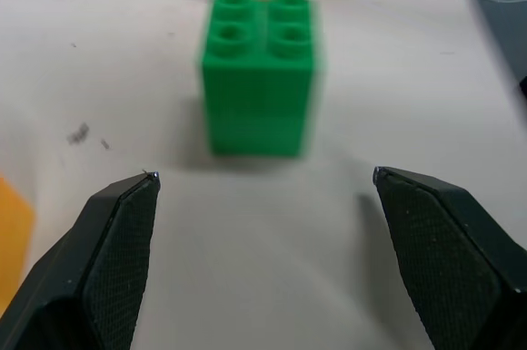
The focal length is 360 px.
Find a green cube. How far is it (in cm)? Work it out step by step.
Pixel: (259, 50)
Opposite edges: (201, 72), (313, 74)
Apparent size = sqrt((313 - 201)^2 + (74 - 72)^2) = 112 px
Real size ≈ 2.8 cm
Distance from the camera = focal length * real size / apparent size = 360 * 2.8 / 112 = 9.0 cm
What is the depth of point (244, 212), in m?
0.103
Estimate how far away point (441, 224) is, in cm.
7.0
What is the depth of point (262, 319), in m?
0.086
